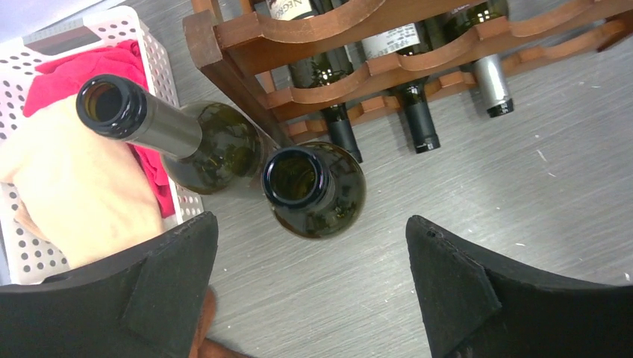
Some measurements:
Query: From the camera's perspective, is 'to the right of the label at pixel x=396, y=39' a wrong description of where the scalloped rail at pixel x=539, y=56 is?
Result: no
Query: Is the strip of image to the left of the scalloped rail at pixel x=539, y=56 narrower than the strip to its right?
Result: no
